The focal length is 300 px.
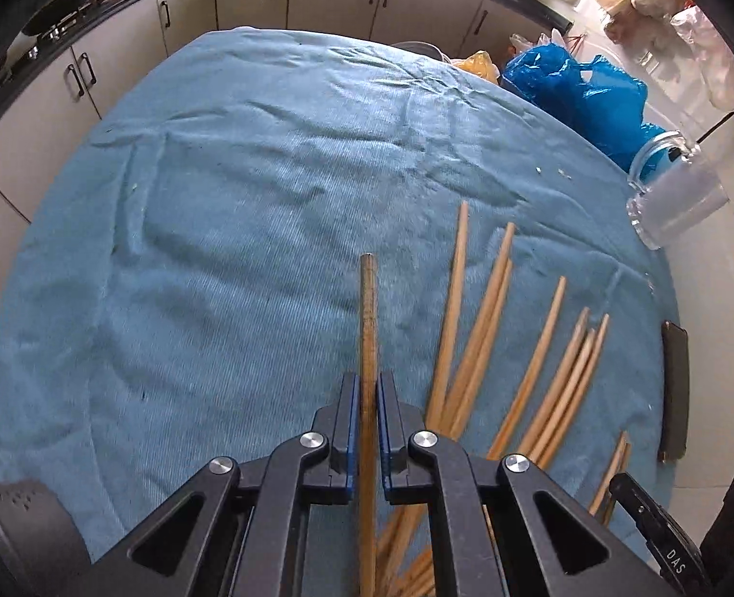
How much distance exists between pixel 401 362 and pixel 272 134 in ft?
0.550

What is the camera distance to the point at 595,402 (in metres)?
0.158

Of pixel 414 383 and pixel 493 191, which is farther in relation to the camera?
pixel 493 191

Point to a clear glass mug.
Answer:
(674, 195)

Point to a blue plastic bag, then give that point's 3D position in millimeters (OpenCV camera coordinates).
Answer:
(578, 94), at (392, -384, 343)

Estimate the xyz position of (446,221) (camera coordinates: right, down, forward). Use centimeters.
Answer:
(4.9, -4.8, 17.4)

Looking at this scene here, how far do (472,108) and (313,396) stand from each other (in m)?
0.279

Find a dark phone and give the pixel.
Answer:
[675,392]

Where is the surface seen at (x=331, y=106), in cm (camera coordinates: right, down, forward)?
(-2.7, -14.8, 19.2)

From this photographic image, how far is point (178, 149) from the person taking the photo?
0.511 ft

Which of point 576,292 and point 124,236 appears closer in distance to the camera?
point 124,236

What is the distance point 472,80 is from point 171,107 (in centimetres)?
30.7

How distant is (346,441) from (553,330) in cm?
15.7

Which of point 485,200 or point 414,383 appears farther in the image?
point 485,200

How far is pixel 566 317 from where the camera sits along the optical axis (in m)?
0.173

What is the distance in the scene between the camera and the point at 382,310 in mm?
148

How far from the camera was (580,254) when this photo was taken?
0.645 ft

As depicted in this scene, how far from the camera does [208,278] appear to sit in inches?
5.32

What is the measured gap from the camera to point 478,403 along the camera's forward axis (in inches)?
5.59

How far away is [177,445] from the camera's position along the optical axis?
4.17 inches

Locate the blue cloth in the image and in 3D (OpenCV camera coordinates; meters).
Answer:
(226, 223), at (-0.077, -0.042, 0.146)
